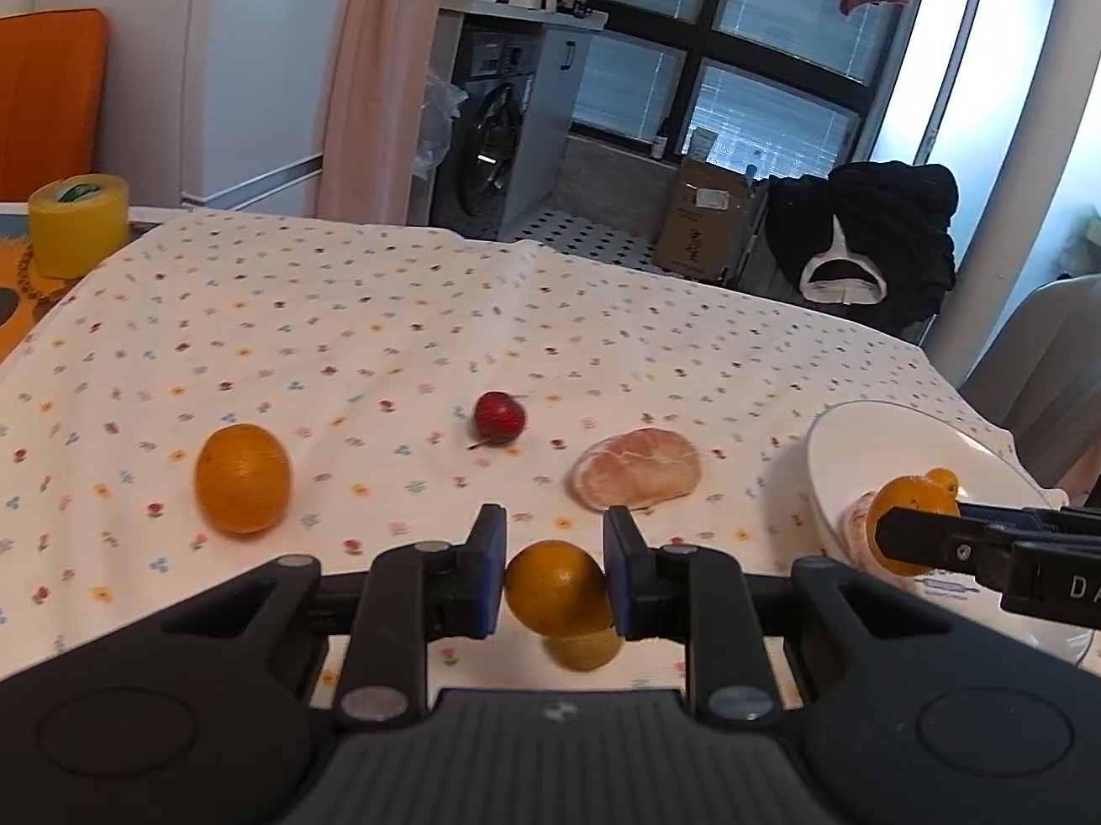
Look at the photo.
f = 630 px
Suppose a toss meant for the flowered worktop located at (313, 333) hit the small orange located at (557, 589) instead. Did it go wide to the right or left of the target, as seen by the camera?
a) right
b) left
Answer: a
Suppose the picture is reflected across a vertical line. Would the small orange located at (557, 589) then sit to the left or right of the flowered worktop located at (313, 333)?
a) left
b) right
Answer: a
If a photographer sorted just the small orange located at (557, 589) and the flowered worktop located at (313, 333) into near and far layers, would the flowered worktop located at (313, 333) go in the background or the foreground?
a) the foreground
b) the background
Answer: b
